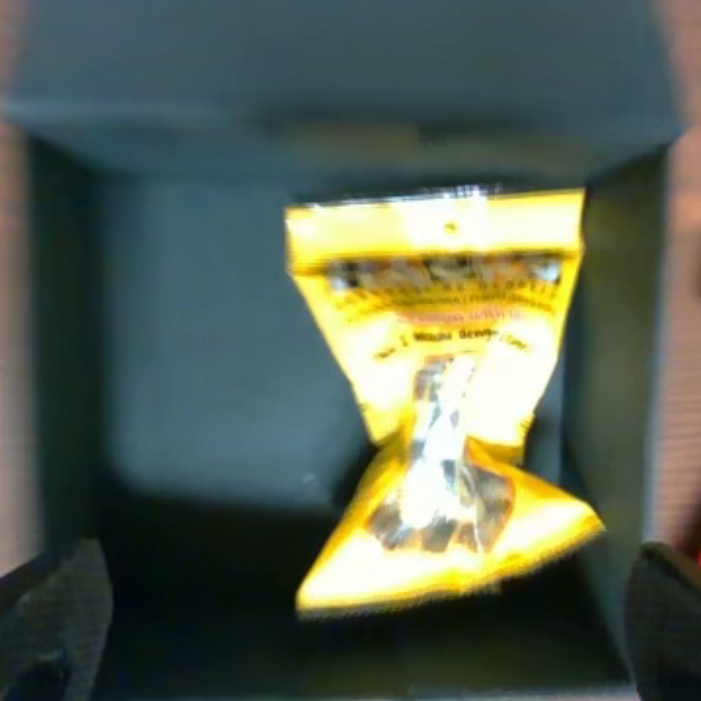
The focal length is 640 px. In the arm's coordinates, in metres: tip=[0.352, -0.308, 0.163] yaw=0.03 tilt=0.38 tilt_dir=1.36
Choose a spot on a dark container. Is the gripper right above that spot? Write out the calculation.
Dark container: at (207, 110)
Spot straight below the gripper: (318, 396)
Gap right in the image ~ -0.034 m
Gap up in the image ~ 0.094 m
Image right, in the arm's axes = (cos(yaw), sin(yaw)) = (cos(0.03), sin(0.03)) = (1.000, 0.030)
Image up, in the arm's axes = (-sin(yaw), cos(yaw)) = (-0.030, 1.000)
Move = gap right * image right + gap up * image up = -0.034 * (1.000, 0.030) + 0.094 * (-0.030, 1.000) = (-0.037, 0.093) m
Goal = tip + move = (0.352, -0.308) + (-0.037, 0.093) = (0.315, -0.215) m
Length of the move = sqrt((-0.037)**2 + 0.093**2) = 0.100 m
Lined up (within 0.02 m)? 0.100 >= 0.02, so no
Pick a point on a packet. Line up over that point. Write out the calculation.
Packet: at (431, 273)
Spot straight below the gripper: (318, 396)
Gap right in the image ~ 0.042 m
Gap up in the image ~ 0.051 m
Image right, in the arm's axes = (cos(yaw), sin(yaw)) = (cos(0.03), sin(0.03)) = (1.000, 0.030)
Image up, in the arm's axes = (-sin(yaw), cos(yaw)) = (-0.030, 1.000)
Move = gap right * image right + gap up * image up = 0.042 * (1.000, 0.030) + 0.051 * (-0.030, 1.000) = (0.040, 0.052) m
Goal = tip + move = (0.352, -0.308) + (0.040, 0.052) = (0.392, -0.256) m
Length of the move = sqrt(0.040**2 + 0.052**2) = 0.066 m
Lined up already (within 0.02 m)? 0.066 >= 0.02, so no
